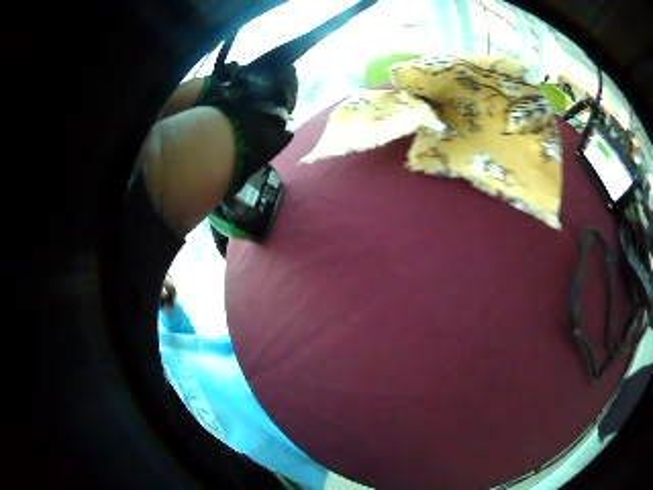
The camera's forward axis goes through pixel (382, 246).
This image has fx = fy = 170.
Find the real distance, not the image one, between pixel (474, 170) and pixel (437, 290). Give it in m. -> 0.135 meters
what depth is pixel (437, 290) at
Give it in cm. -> 12.3 centimeters
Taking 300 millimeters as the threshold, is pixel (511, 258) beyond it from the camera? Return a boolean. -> False
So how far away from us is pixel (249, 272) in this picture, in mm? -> 193 millimeters
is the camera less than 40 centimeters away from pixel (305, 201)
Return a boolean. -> True
